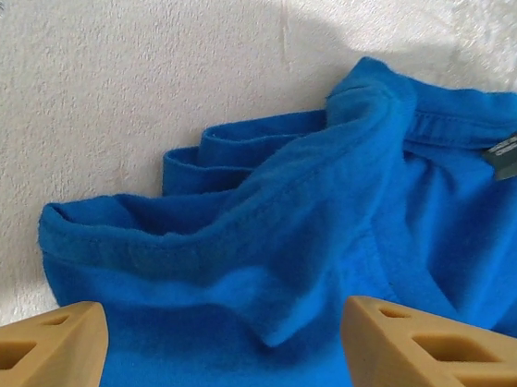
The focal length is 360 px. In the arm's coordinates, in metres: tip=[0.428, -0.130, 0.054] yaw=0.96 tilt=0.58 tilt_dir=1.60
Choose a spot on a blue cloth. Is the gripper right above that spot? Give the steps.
Blue cloth: at (222, 277)
Going straight down, the gripper lands at: (211, 305)
Error right in the image ≈ 0.001 m
Error up in the image ≈ 0.009 m
Image right, in the arm's axes = (cos(yaw), sin(yaw)) = (cos(0.96), sin(0.96)) = (0.574, 0.819)
Image up, in the arm's axes = (-sin(yaw), cos(yaw)) = (-0.819, 0.574)
Move = error right × image right + error up × image up = 0.001 × (0.574, 0.819) + 0.009 × (-0.819, 0.574) = (-0.007, 0.006) m
Goal = tip + move = (0.428, -0.130) + (-0.007, 0.006) = (0.421, -0.124) m
Length of the move = √((-0.007)² + 0.006²) = 0.009 m
Lined up (within 0.02 m)? 0.009 < 0.02, so yes
